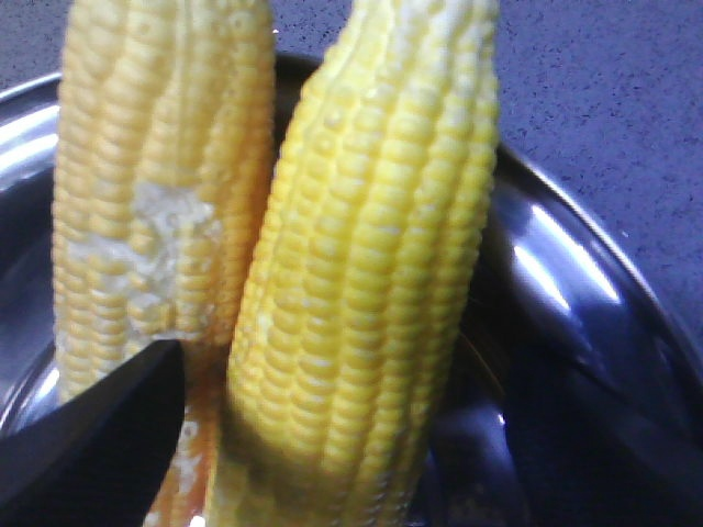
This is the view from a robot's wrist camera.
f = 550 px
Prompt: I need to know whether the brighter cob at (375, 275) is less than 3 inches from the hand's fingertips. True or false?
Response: True

